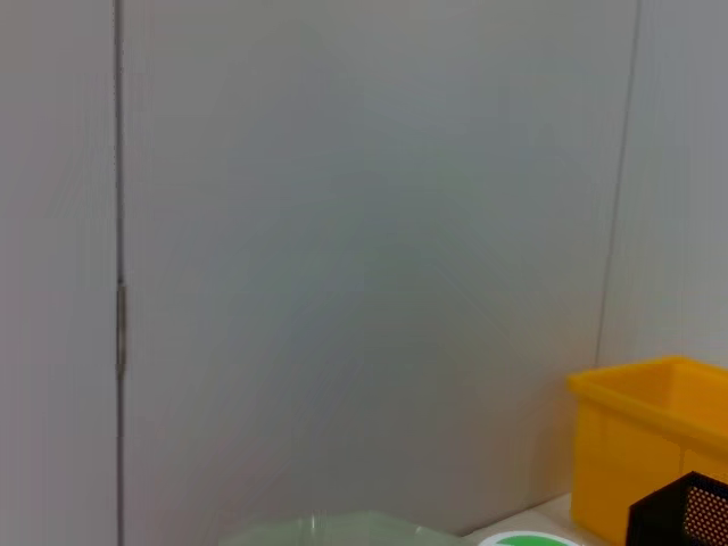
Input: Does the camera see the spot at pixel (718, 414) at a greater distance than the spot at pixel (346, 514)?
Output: Yes
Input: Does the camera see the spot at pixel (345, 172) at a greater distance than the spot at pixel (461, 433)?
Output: No
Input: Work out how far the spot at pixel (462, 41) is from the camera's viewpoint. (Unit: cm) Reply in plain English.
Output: Roughly 44.3 cm from the viewpoint.
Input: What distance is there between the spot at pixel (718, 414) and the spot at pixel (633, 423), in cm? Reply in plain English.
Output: Roughly 12.2 cm.
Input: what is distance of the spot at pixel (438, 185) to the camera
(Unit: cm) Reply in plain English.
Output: I'd say 45.0 cm.
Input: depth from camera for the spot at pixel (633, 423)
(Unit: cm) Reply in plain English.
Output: Roughly 48.5 cm.
